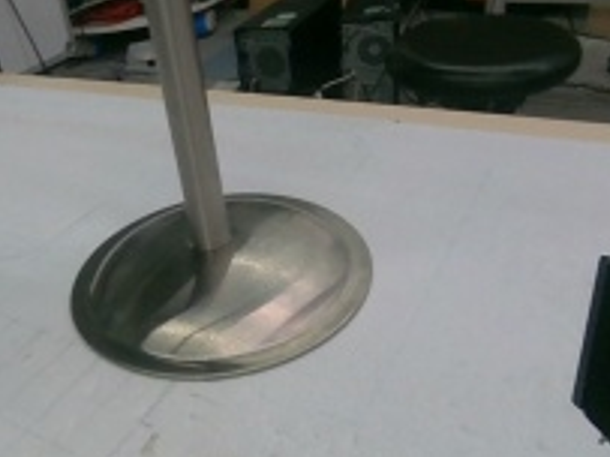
Which lies at the greater depth: pixel (491,347) or pixel (85,130)?
Answer:
Pixel (85,130)
Need the camera-distance difference: the round steel-based pole stand at pixel (220,284) minus pixel (416,437).
Answer:
7.1cm
What is the distance between the camera and the white desk at pixel (494,290)?
Answer:
30.2cm
If I'm looking through this camera, how far away is pixel (103,392)?
Answer:
25.7cm
